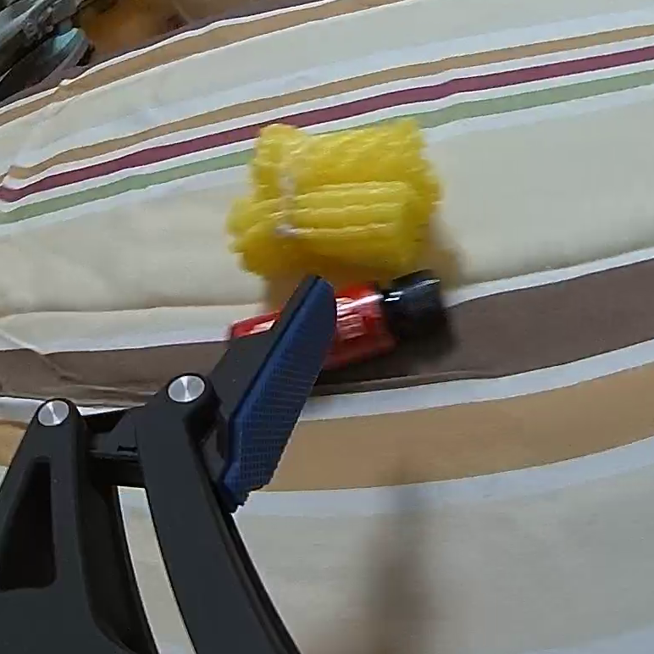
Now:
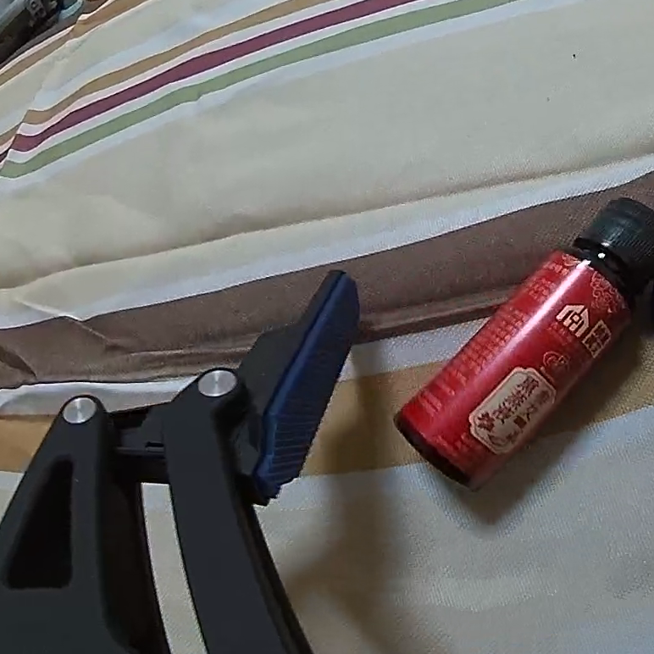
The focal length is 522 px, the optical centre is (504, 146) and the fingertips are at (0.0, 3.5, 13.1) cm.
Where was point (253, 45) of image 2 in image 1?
[194, 145]
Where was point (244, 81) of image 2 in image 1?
[182, 179]
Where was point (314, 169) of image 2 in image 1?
[223, 267]
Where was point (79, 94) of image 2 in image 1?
[55, 160]
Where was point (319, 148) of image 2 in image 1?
[229, 250]
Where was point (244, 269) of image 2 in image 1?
[166, 336]
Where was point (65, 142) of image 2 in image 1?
[40, 203]
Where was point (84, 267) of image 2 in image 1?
[47, 312]
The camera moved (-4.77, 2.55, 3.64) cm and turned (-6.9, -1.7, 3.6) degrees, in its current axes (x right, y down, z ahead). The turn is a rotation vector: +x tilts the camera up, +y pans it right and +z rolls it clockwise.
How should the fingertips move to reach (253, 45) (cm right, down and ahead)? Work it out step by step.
In image 1: (194, 145)
Lens distortion: too large to triangulate
Estimated depth ≈ 20.8 cm
Right of the camera ≈ -11.1 cm
Down from the camera ≈ -4.4 cm
Offset = (right, down, depth) - fingertips = (-11.1, -4.4, 20.8) - (0.0, 3.5, 13.1) = (-11.1, -7.9, 7.7) cm
If I closed now, would that point be between the fingertips? no
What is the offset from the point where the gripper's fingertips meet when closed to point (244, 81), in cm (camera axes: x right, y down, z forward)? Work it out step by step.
In image 1: (182, 179)
Lens distortion: too large to triangulate
Estimated depth ≈ 19.2 cm
Right of the camera ≈ -10.6 cm
Down from the camera ≈ -2.6 cm
Offset = (right, down, depth) - fingertips = (-10.6, -2.6, 19.2) - (0.0, 3.5, 13.1) = (-10.6, -6.1, 6.1) cm
If I closed now, would that point be between the fingertips? no
